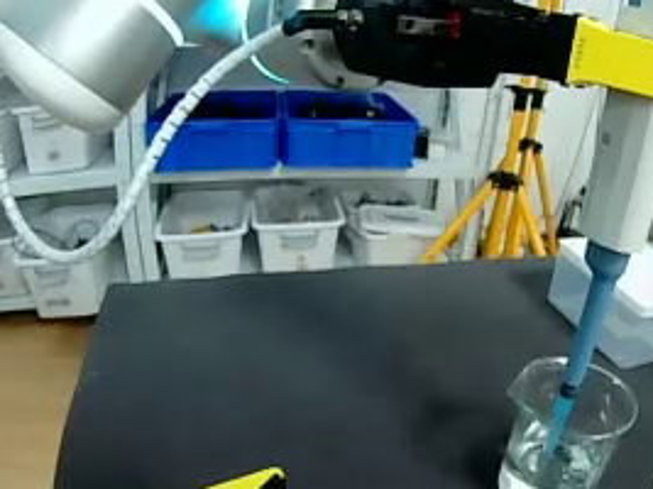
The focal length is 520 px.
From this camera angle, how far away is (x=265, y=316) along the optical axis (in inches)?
17.76

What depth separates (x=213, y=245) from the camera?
166.5 centimetres

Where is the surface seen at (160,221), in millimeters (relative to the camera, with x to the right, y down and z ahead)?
(-592, -90, 1757)

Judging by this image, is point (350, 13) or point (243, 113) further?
point (243, 113)

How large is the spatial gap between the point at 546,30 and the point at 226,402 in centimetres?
30.5

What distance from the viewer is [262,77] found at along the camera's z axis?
2.016 m

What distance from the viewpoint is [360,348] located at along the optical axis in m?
0.411

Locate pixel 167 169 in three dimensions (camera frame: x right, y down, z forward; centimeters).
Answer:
(-50.2, -23.3, 154.6)

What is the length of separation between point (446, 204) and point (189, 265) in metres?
1.107

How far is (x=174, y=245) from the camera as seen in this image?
1.642 metres

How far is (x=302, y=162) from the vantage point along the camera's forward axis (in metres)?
1.580

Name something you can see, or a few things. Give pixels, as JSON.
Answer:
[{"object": "beaker", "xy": [558, 438]}]

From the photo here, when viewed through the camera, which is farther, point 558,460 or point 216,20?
point 216,20

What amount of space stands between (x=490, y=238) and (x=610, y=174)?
5.189ft

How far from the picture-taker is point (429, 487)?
0.917 ft

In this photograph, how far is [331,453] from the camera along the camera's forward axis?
0.309 m

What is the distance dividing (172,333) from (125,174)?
4.225 ft

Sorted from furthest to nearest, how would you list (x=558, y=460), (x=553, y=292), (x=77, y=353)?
(x=77, y=353), (x=553, y=292), (x=558, y=460)
